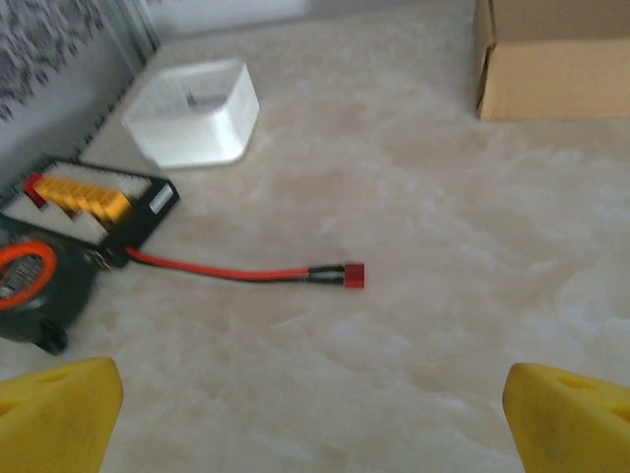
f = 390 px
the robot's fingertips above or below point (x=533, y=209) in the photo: below
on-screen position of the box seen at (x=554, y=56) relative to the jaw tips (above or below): above
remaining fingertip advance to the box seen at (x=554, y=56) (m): 0.188
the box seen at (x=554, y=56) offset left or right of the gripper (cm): right 14.6
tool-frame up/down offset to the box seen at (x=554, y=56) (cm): up 7.0
